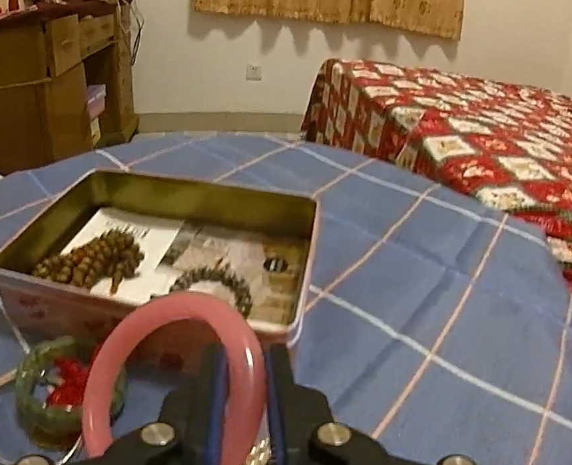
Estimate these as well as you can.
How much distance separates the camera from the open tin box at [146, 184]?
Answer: 33.0 cm.
